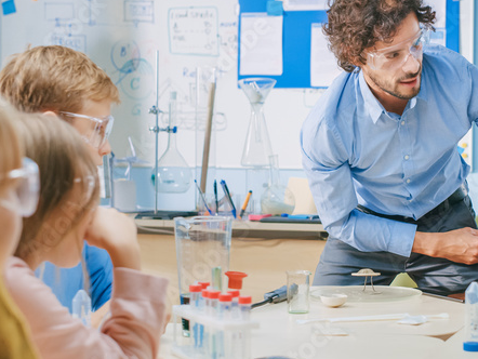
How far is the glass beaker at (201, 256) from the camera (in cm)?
200.8
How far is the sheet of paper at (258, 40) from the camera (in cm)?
403.5
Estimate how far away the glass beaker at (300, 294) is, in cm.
199.8
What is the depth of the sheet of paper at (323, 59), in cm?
396.1
